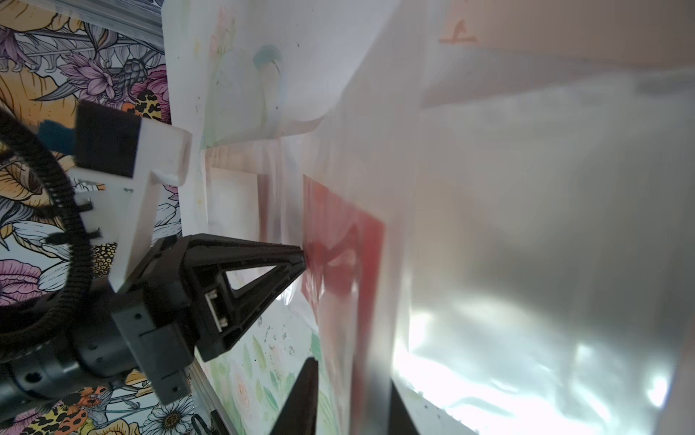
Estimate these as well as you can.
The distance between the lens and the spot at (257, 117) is 0.253 m.
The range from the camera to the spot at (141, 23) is 0.507 m.
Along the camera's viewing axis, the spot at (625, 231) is 0.081 m out.
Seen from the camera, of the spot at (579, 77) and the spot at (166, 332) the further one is the spot at (166, 332).
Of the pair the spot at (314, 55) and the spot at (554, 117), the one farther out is the spot at (314, 55).
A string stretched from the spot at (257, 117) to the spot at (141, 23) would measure 0.508 m.
